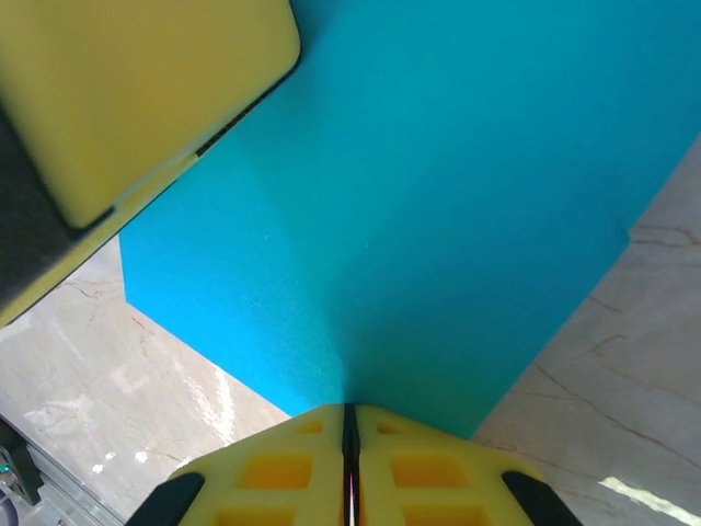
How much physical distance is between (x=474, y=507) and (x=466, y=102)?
2.09 inches

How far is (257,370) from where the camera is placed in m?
0.105

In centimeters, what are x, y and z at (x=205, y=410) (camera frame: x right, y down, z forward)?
(-4.2, 4.3, 12.8)

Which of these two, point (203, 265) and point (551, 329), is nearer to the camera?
point (551, 329)

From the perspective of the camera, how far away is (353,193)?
0.069 meters

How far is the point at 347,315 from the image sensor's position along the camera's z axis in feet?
0.268

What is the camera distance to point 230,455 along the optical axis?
68 millimetres

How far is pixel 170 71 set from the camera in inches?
1.65

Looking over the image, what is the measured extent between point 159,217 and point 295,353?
45 millimetres

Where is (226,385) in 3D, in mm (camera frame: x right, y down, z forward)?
(-32, 32, 116)

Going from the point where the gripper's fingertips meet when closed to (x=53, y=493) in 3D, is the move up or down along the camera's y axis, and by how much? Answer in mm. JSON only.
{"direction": "down", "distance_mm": 122}

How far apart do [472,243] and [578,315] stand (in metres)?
0.017

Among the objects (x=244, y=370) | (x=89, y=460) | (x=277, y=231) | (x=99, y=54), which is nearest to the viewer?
(x=99, y=54)

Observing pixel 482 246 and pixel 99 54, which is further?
pixel 482 246

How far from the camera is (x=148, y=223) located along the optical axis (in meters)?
0.103

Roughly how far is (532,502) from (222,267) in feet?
0.235

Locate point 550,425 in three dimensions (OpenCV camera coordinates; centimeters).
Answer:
(3.3, 2.6, 6.9)

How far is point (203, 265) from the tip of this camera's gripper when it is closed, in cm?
4.9

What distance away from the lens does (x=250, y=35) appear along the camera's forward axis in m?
0.052

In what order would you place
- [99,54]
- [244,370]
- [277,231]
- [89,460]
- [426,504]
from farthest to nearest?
1. [89,460]
2. [244,370]
3. [277,231]
4. [426,504]
5. [99,54]

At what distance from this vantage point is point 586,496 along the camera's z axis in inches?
2.79

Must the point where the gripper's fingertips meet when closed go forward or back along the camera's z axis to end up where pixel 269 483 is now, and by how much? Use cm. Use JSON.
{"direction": "back", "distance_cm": 2.2}

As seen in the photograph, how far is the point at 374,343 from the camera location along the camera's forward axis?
0.265ft

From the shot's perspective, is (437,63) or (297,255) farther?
(297,255)

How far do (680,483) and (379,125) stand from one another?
0.222 ft

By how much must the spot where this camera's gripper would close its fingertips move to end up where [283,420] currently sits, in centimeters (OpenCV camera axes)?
(-1.7, 0.4, 1.5)

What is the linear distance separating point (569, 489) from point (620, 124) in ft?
0.195
